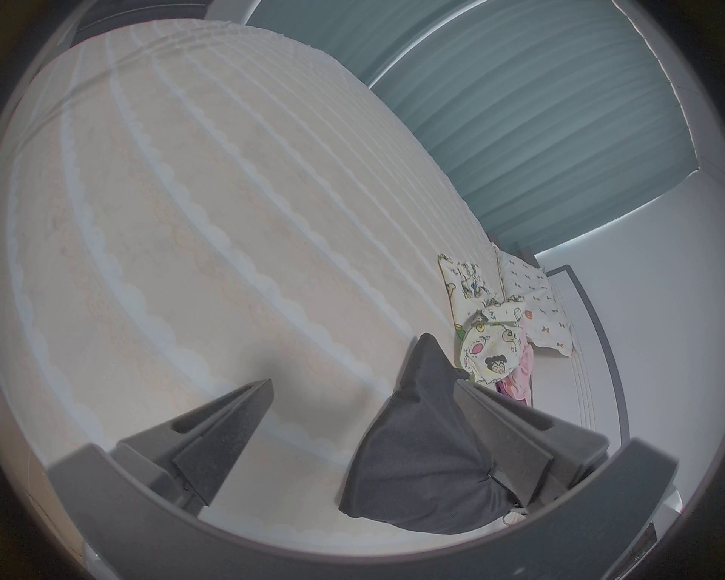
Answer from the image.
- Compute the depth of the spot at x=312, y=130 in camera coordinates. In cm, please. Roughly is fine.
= 26
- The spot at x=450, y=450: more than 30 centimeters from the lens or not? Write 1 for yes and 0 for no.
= 0
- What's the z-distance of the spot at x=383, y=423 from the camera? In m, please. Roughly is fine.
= 0.16
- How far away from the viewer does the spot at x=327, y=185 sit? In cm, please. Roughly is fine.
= 24
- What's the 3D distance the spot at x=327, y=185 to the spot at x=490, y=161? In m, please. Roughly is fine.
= 1.45
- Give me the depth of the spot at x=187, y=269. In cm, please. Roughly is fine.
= 11
